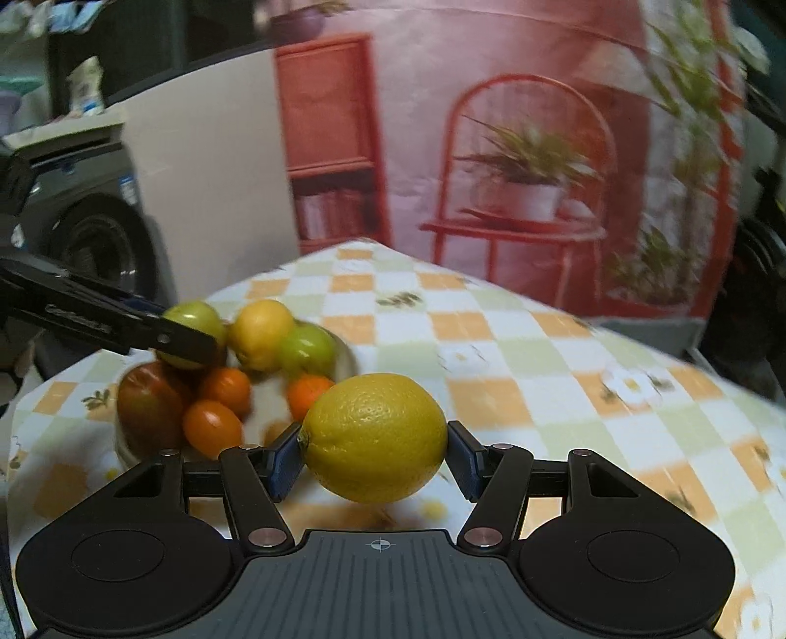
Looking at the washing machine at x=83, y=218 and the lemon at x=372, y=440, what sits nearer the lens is the lemon.
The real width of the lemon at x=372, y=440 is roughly 4.9 cm.
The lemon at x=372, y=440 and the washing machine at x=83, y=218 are 110.2 cm apart.
